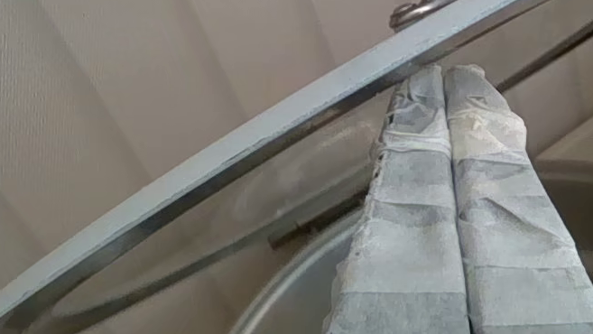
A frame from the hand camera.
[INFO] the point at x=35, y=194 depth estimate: 37.0 cm
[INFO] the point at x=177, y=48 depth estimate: 35.9 cm
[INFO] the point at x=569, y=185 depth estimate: 34.0 cm
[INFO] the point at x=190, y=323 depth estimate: 44.3 cm
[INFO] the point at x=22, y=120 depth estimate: 34.5 cm
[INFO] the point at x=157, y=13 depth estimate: 34.4 cm
